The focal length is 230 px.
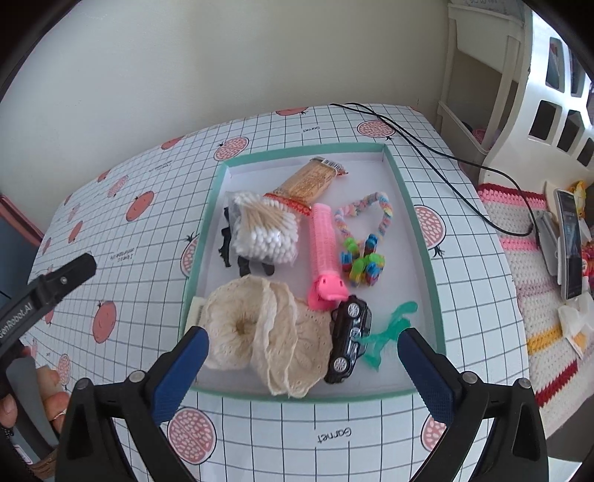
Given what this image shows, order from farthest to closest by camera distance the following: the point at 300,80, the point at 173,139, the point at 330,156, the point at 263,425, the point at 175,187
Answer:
the point at 173,139 → the point at 300,80 → the point at 175,187 → the point at 330,156 → the point at 263,425

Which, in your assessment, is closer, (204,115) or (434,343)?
(434,343)

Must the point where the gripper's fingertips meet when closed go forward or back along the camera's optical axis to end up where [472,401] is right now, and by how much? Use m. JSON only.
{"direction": "back", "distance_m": 0.082}

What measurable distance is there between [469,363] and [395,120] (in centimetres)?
41.6

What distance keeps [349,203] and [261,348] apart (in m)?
0.193

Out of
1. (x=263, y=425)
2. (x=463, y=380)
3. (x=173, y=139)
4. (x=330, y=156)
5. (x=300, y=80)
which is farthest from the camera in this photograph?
(x=173, y=139)

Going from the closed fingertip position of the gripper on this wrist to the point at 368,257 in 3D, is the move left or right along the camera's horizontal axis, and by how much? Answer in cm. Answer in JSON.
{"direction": "right", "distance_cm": 5.6}

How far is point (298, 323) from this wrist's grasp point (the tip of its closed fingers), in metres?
0.067

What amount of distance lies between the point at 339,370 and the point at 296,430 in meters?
0.079

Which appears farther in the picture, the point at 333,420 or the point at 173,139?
the point at 173,139

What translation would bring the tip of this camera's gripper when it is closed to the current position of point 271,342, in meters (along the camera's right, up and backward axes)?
(-0.023, -0.023, -0.030)

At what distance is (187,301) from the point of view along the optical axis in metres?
0.203

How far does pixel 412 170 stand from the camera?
0.922 feet

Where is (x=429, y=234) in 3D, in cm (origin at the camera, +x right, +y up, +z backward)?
(14.8, 3.2, -23.3)

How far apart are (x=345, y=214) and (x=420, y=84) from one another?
1.452ft

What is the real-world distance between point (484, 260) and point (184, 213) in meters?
0.408

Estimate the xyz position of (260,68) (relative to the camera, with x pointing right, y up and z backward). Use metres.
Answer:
(-0.088, 0.419, -0.355)

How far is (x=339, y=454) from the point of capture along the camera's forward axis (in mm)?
147

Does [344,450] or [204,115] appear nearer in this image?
[344,450]

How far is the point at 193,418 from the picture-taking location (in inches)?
6.85

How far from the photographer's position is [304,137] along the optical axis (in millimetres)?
346

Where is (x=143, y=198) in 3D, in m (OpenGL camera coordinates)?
(-0.302, 0.121, -0.349)

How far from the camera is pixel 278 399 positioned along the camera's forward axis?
158mm

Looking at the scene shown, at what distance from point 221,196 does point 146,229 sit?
0.149 metres

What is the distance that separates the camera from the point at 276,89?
406 millimetres

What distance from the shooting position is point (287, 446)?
0.156 meters

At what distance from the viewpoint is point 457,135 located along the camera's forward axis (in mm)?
350
